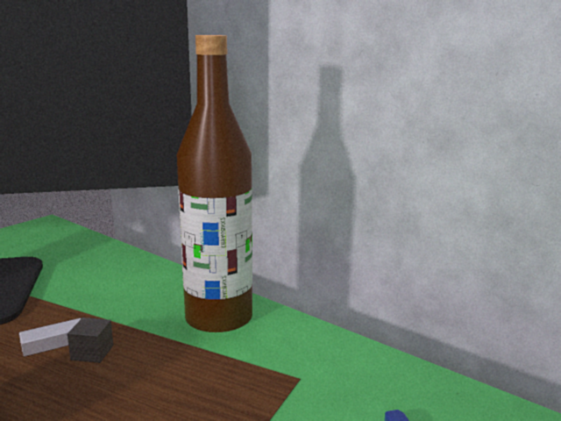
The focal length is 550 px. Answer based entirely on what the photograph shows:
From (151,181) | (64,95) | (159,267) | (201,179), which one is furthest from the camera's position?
(159,267)

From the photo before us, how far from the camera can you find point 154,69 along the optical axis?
616mm

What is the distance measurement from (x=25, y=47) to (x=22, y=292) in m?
0.277

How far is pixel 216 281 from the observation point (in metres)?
0.566

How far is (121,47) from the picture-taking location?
60.1 cm

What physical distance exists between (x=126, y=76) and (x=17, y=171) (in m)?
0.163

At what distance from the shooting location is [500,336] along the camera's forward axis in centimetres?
62.3

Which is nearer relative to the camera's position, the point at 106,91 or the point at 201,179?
the point at 201,179

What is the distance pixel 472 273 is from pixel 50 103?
1.667ft

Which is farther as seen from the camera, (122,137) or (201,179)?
(122,137)

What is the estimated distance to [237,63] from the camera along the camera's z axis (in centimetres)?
76.2

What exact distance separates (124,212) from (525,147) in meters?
0.715

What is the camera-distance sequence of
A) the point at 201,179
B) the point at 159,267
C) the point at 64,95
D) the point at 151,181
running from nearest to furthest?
1. the point at 201,179
2. the point at 64,95
3. the point at 151,181
4. the point at 159,267

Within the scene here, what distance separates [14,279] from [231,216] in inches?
12.43

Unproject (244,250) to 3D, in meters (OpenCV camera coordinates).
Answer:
(-0.037, 0.042, 0.573)

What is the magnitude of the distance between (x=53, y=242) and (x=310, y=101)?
17.12 inches

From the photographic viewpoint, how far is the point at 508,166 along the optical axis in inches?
22.43

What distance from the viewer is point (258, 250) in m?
0.829

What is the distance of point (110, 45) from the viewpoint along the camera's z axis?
59.8 cm

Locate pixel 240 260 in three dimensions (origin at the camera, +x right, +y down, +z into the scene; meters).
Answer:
(-0.041, 0.052, 0.571)

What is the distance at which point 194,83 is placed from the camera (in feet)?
2.707

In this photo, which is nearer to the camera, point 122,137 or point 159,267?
point 122,137

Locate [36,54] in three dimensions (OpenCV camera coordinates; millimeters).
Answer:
(-260, -166, 586)
